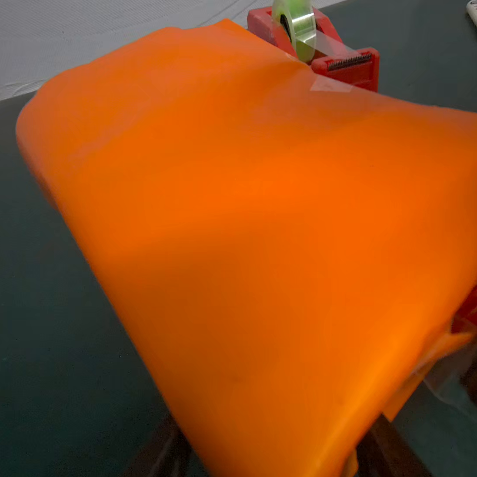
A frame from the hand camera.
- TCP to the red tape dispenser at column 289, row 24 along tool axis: 8.3 in.
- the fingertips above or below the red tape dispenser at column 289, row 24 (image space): Below.
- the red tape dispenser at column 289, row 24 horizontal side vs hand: Right.
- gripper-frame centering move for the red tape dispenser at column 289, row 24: Right by 0.7 in and up by 5.3 in.
